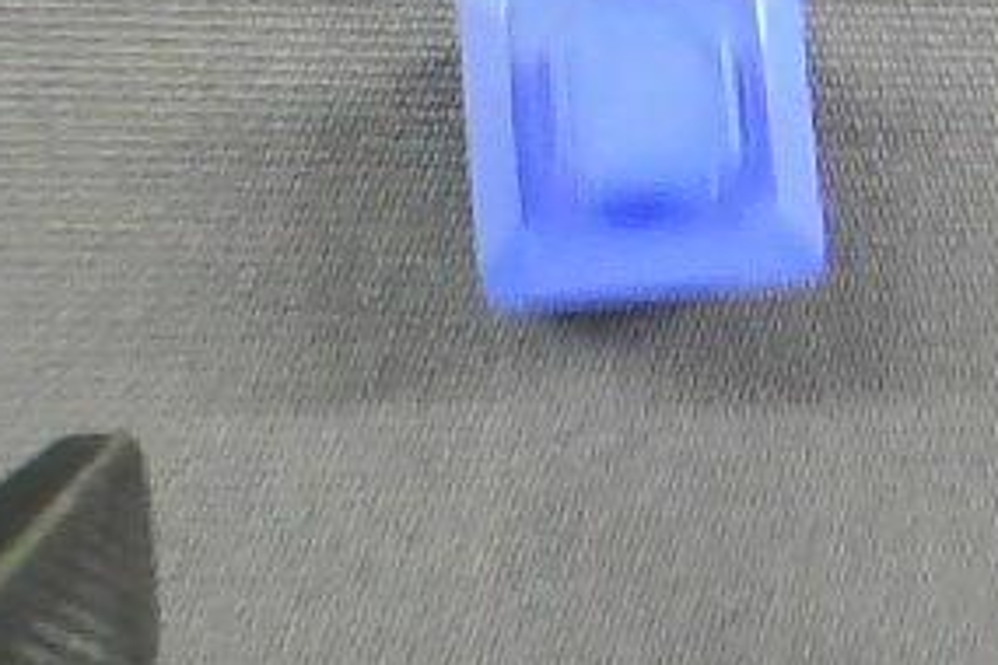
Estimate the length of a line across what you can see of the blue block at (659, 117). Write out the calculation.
True size ≈ 4.4 cm
Edges: (471, 135), (809, 104)
Apparent size = √((809 − 471)² + (135 − 104)²) = 339 px
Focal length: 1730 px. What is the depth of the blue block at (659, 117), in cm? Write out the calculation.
Depth = focal length × true size ÷ apparent size = 1730 × 4.4 ÷ 339 = 22.5 cm
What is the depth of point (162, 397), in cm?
28.5
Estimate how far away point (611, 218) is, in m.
0.22
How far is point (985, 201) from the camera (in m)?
0.30
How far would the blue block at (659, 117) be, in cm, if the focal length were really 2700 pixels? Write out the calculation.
Depth = focal length × true size ÷ apparent size = 2700 × 4.4 ÷ 339 = 35.0 cm
